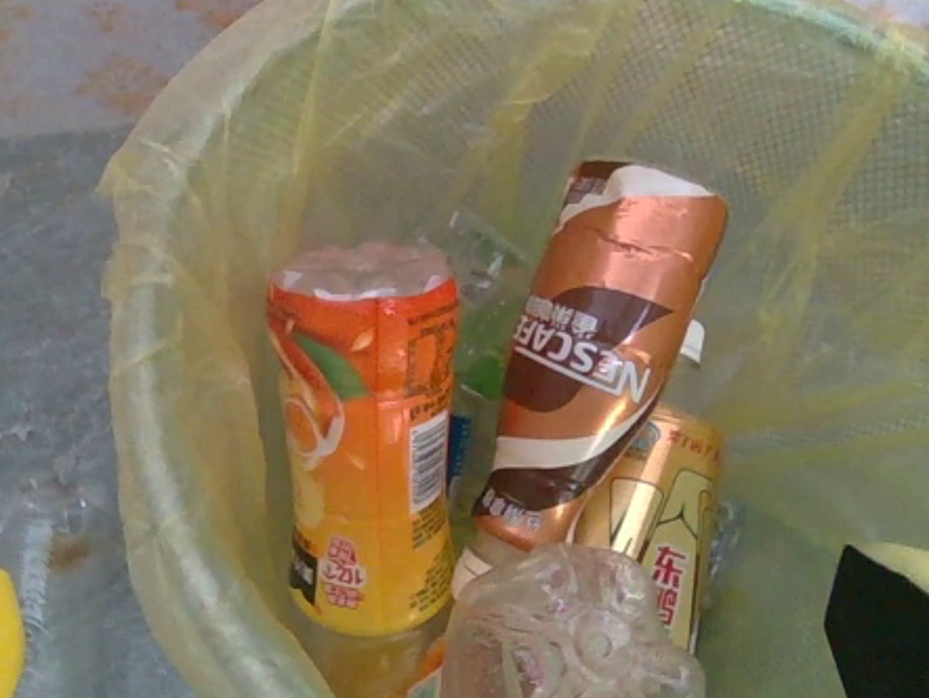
- Is the orange label seen at (366, 432) further left than the gripper is? True or false?
- True.
- Under 0.1 m from my fingertips to the copper-brown label seen at (606, 339)? True or false?
- False.
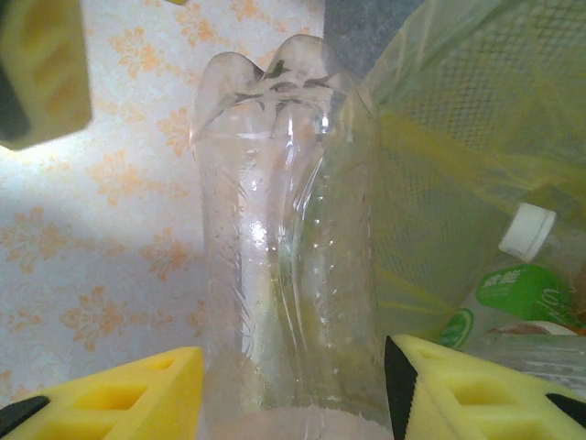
- Is the white cap seen at (528, 232) further left than the gripper is? True or false?
- False.
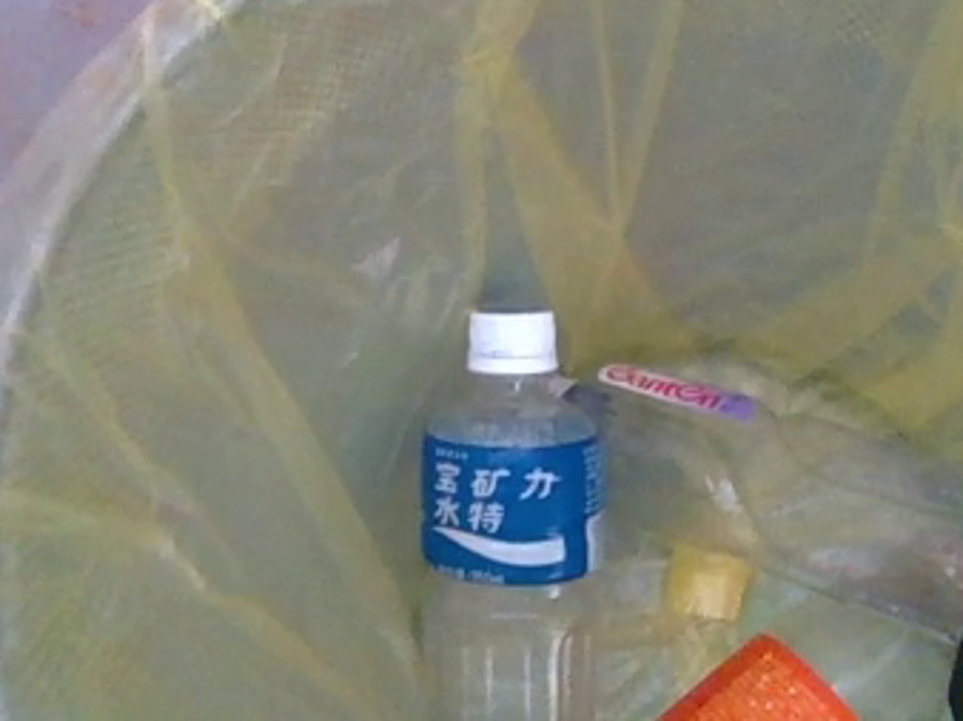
- Is the blue-labelled bottle seen at (511, 508) further left than the gripper is? True or false?
- False.
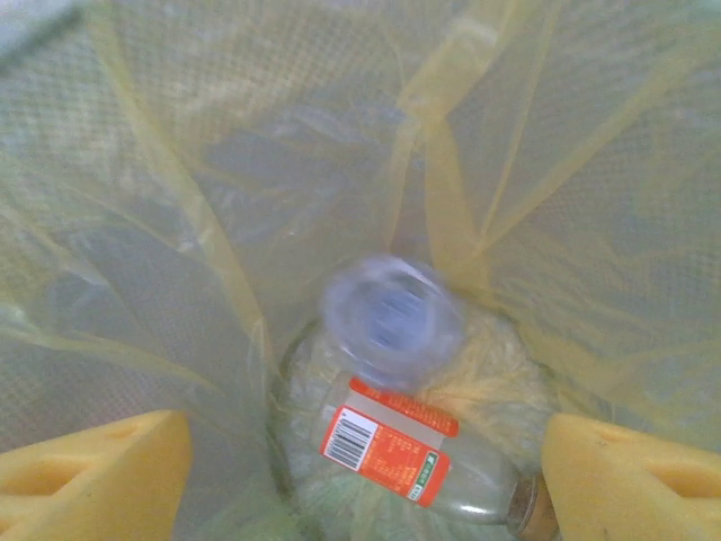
- Is the yellow bag seen at (204, 225) further left than the gripper is? True or false?
- True.
